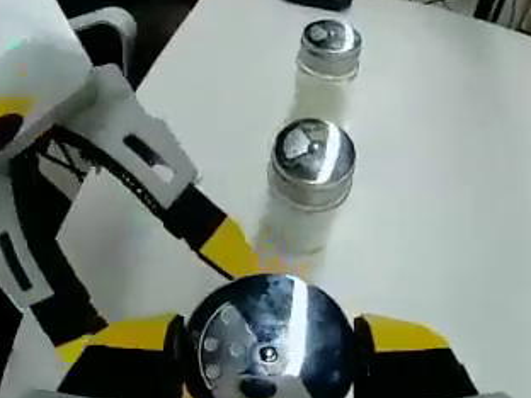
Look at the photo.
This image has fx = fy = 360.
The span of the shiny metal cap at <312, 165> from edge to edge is four centimetres.
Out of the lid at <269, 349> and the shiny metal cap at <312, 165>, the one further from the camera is the shiny metal cap.
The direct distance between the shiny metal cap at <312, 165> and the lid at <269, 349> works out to ten centimetres.
